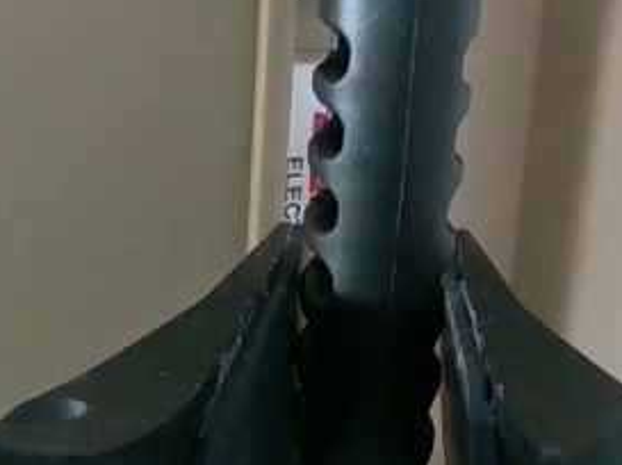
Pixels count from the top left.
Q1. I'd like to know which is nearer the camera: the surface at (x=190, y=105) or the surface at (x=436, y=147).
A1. the surface at (x=436, y=147)

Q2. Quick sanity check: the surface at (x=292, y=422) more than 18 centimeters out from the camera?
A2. no

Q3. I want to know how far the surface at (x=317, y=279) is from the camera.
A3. 11.7 centimeters

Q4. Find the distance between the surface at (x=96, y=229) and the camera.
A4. 13.6 centimeters

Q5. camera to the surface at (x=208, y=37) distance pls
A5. 13.4 centimeters

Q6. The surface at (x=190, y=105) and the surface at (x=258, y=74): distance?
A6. 1.2 centimeters

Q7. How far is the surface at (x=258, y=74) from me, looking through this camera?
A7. 14.0 centimeters

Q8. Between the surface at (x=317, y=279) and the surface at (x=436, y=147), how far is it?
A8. 2.4 centimeters

